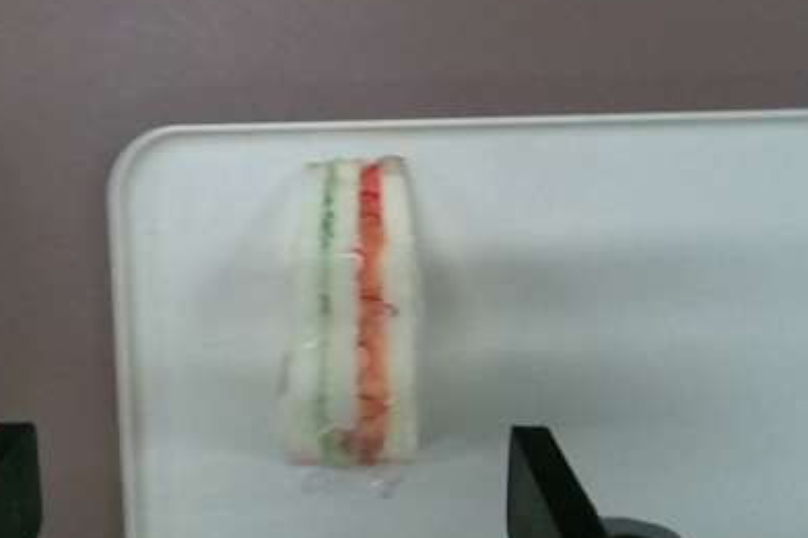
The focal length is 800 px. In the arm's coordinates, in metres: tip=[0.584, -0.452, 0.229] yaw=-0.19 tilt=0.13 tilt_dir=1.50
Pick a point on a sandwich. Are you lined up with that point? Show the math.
Sandwich: pixel (353, 316)
Spot straight below the gripper: (314, 289)
Offset right in the picture ≈ 0.016 m
Offset up in the picture ≈ -0.009 m
Picture right, in the arm's axes = (cos(yaw), sin(yaw)) = (cos(-0.19), sin(-0.19)) = (0.982, -0.189)
Picture up, in the arm's axes = (-sin(yaw), cos(yaw)) = (0.189, 0.982)
Move = offset right · picture right + offset up · picture up = 0.016 · (0.982, -0.189) + (-0.009) · (0.189, 0.982) = (0.014, -0.012) m
Target = tip + move = (0.584, -0.452) + (0.014, -0.012) = (0.598, -0.464) m
Distance to move = √(0.014² + (-0.012)²) = 0.018 m
Lined up (within 0.02 m)? 0.018 < 0.02, so yes
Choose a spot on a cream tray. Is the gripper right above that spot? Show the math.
Cream tray: pixel (664, 334)
Spot straight below the gripper: (314, 289)
Offset right in the picture ≈ 0.171 m
Offset up in the picture ≈ -0.034 m
Picture right, in the arm's axes = (cos(yaw), sin(yaw)) = (cos(-0.19), sin(-0.19)) = (0.982, -0.189)
Picture up, in the arm's axes = (-sin(yaw), cos(yaw)) = (0.189, 0.982)
Move = offset right · picture right + offset up · picture up = 0.171 · (0.982, -0.189) + (-0.034) · (0.189, 0.982) = (0.161, -0.066) m
Target = tip + move = (0.584, -0.452) + (0.161, -0.066) = (0.745, -0.518) m
Distance to move = √(0.161² + (-0.066)²) = 0.174 m
Lined up (within 0.02 m)? 0.174 ≥ 0.02, so no
